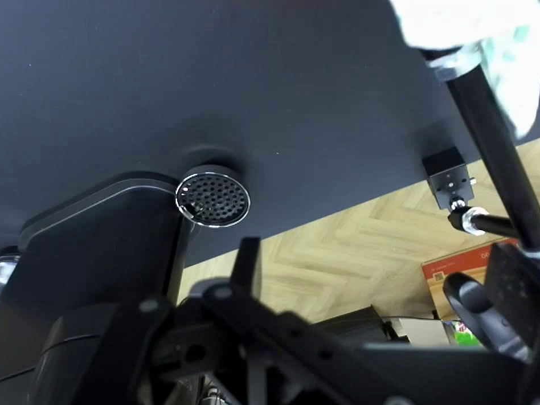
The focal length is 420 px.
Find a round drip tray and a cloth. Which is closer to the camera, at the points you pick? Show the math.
Round drip tray: pixel (213, 196), depth ≈ 51.2 cm
Cloth: pixel (493, 40), depth ≈ 21.5 cm
Comparison: 21.5 < 51.2
Closer: cloth
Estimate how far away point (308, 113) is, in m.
0.474
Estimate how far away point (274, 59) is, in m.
0.429
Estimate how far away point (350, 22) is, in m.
0.407
